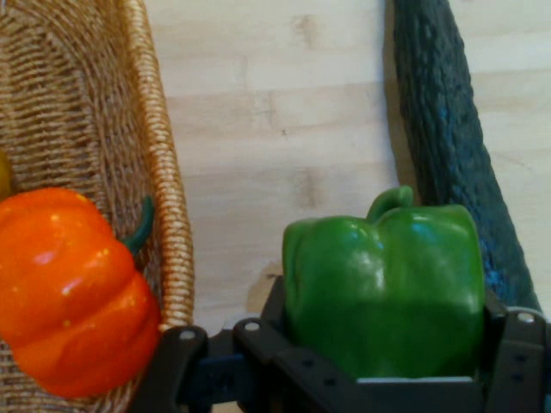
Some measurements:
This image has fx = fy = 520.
Do you think the cucumber at <455, 145> or the green pepper at <385, 287> is closer to the camera?

The green pepper.

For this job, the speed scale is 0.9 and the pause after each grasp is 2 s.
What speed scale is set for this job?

The speed scale is set to 0.9.

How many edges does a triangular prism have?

Nine edges

Order the orange pepper at <70, 287> and the spot at pixel <98, 79> by distance to the camera: which is closest?

The orange pepper at <70, 287>.

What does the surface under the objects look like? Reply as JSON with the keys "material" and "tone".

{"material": "wood", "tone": "light"}

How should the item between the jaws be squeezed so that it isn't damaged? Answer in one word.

Gently

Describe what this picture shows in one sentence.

A green pepper sits between the black jaws of a gripper, with an orange pepper in a woven basket on the left and a long dark green cucumber on the right.

